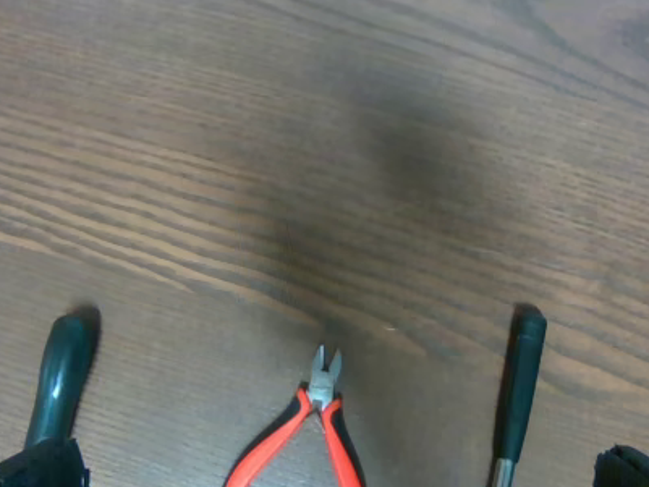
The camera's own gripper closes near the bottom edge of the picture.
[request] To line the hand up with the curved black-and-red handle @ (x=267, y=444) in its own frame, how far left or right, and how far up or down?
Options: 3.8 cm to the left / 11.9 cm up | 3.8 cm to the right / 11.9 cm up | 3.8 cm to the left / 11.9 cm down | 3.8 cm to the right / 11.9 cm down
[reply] 3.8 cm to the left / 11.9 cm down
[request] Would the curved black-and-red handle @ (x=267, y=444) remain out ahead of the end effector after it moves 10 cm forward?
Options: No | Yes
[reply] Yes
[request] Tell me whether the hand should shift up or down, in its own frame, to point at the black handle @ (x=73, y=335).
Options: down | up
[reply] down
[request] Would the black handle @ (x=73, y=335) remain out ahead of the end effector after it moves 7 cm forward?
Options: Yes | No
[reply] Yes
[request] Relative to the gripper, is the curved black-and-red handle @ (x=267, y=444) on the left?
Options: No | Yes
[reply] Yes
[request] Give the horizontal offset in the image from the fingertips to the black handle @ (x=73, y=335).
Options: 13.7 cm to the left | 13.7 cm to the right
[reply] 13.7 cm to the left
